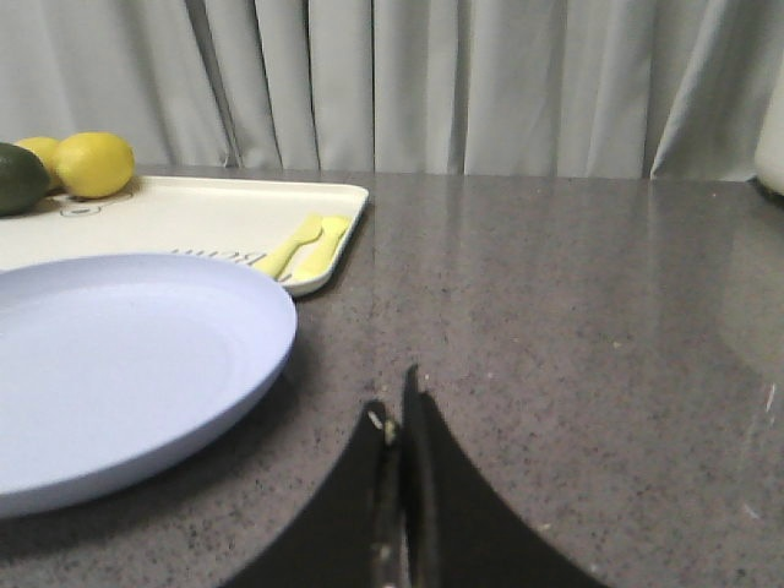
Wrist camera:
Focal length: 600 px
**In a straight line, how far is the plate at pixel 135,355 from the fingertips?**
I estimate 26.5 centimeters.

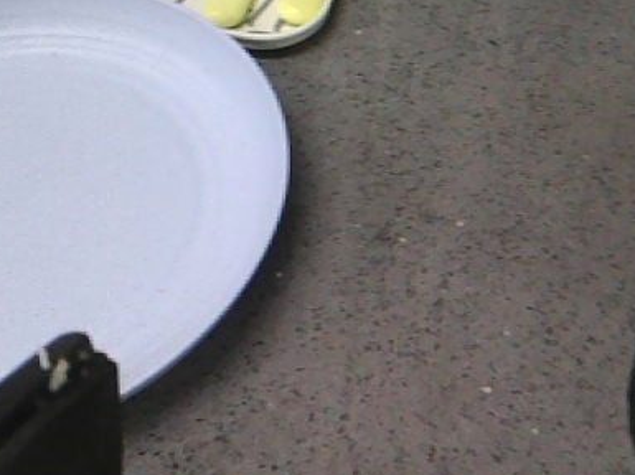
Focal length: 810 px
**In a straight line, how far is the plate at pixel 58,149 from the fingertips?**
I estimate 26.7 centimeters.

